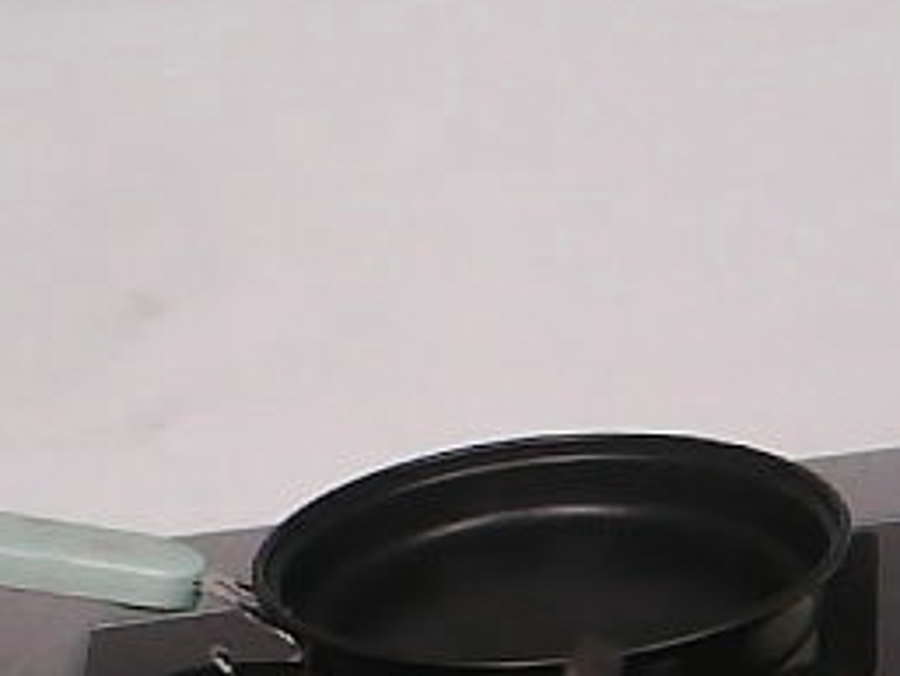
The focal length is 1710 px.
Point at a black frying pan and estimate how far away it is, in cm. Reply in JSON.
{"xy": [435, 586], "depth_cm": 52.3}
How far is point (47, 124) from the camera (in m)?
0.685
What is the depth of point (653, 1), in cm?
71.3
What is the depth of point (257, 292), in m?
0.726
